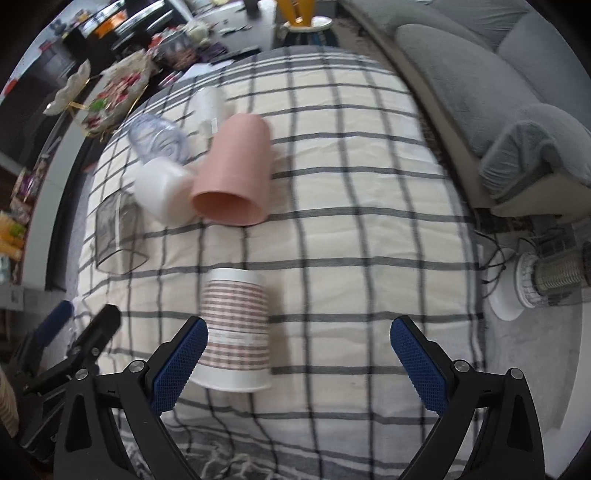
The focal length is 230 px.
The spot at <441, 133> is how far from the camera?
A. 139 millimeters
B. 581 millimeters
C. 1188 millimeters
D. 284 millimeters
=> B.
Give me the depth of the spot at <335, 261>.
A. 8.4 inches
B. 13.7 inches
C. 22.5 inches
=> A.
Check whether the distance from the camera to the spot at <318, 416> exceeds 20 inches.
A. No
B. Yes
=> A.
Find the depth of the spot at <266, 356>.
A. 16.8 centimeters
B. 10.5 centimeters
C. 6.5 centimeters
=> A.
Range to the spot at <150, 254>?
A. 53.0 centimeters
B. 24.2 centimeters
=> B.
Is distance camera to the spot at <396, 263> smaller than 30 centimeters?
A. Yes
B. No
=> A.
